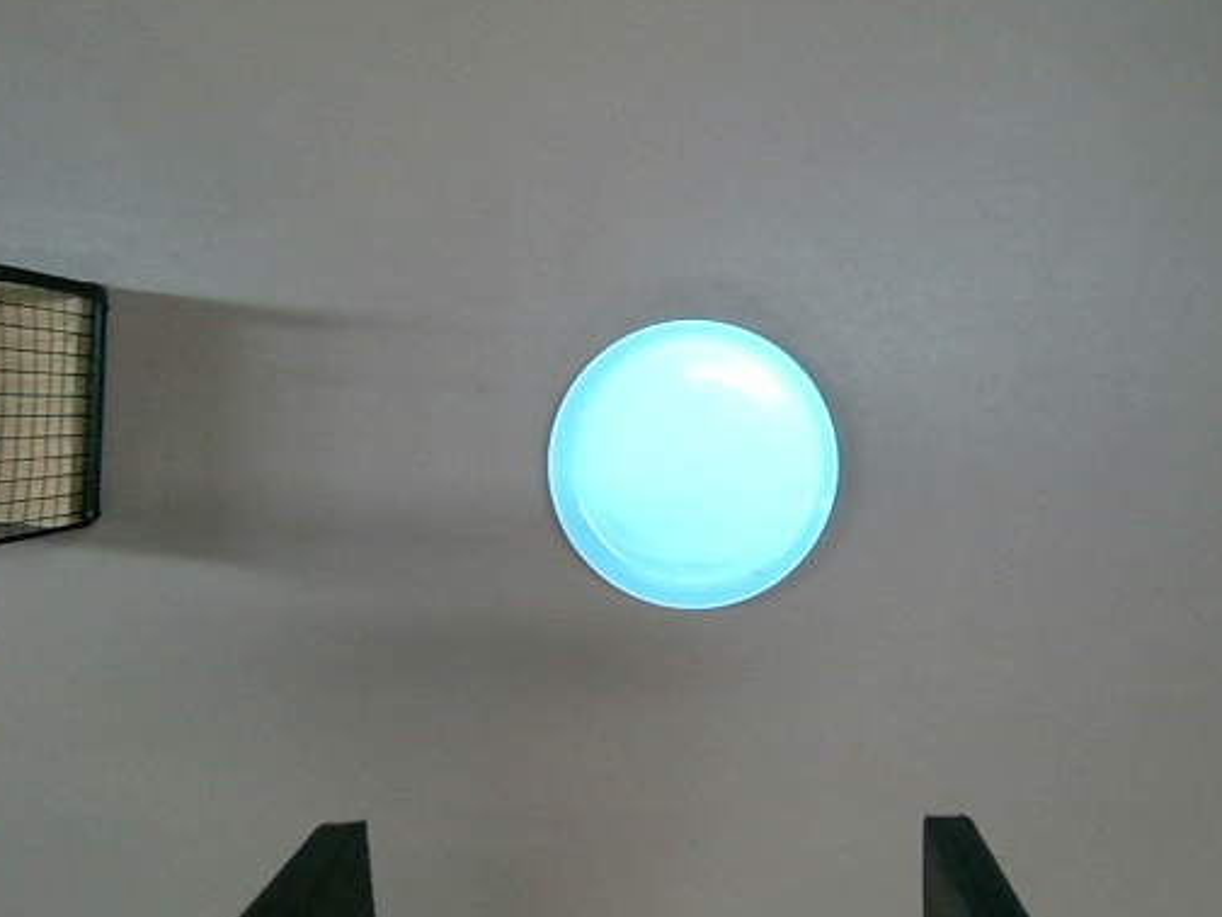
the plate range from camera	0.612 m
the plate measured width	0.187 m
